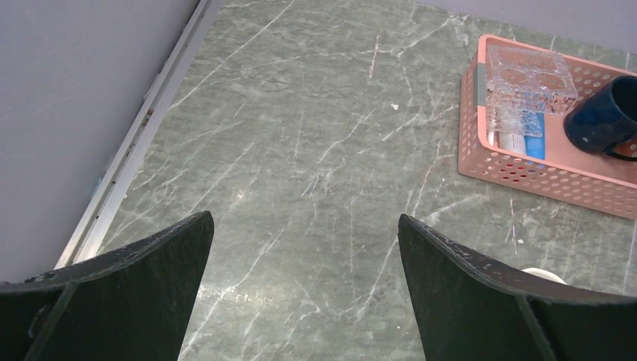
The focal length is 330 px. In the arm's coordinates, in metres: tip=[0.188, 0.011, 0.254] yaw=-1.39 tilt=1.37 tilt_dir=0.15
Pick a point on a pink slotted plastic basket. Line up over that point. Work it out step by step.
Pink slotted plastic basket: pixel (589, 180)
Going straight down, the gripper lands at: (282, 296)
Offset right in the picture: about 0.370 m
Offset up in the picture: about 0.137 m
Picture right, in the arm's axes = (cos(yaw), sin(yaw)) = (cos(-1.39), sin(-1.39)) = (0.180, -0.984)
Picture up, in the arm's axes = (-sin(yaw), cos(yaw)) = (0.984, 0.180)
Move = offset right * picture right + offset up * picture up = 0.370 * (0.180, -0.984) + 0.137 * (0.984, 0.180) = (0.201, -0.339) m
Target = tip + move = (0.188, 0.011) + (0.201, -0.339) = (0.389, -0.328) m
Distance to move = sqrt(0.201^2 + (-0.339)^2) = 0.394 m
Lined up before the move (within 0.02 m)? 0.394 >= 0.02, so no
